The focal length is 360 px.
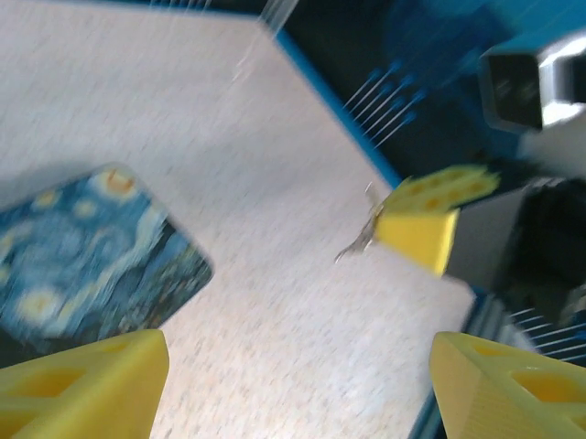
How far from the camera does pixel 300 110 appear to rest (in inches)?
25.72

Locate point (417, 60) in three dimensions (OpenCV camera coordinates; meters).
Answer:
(0.230, -0.291, 0.650)

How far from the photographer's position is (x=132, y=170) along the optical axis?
393mm

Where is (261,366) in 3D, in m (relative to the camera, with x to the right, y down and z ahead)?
(-0.032, 0.150, 0.362)

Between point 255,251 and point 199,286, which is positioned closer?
point 199,286

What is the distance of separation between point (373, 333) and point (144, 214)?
33.0 centimetres

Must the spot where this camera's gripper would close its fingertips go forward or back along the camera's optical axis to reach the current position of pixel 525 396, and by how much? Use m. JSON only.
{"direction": "back", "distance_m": 0.033}

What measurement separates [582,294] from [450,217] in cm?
7.3

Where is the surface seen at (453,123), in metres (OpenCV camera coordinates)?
(0.294, -0.174, 0.649)

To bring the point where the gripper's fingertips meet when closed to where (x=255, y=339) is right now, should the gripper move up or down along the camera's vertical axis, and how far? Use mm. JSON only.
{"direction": "down", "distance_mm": 92}

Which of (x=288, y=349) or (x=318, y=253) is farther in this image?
(x=318, y=253)

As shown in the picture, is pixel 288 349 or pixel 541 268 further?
pixel 288 349

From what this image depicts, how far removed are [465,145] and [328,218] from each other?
1.032ft

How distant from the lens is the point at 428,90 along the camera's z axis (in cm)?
65.6

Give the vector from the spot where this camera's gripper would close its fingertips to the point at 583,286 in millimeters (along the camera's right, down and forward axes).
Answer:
(132, -3, 68)

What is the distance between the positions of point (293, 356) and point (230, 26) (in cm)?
59.8

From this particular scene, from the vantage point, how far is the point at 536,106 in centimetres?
17.1

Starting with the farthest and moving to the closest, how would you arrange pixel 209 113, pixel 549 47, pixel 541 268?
pixel 209 113, pixel 541 268, pixel 549 47

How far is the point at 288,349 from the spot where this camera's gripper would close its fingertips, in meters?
0.315

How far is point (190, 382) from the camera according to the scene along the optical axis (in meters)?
0.316

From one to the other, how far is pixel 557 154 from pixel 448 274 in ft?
0.282

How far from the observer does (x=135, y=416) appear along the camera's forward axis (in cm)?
7.8

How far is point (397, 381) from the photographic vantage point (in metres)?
0.452

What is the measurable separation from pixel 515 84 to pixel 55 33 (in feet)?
1.639

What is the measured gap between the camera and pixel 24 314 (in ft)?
0.701

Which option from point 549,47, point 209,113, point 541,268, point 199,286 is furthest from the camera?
point 209,113

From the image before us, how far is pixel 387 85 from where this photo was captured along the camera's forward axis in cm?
69.8
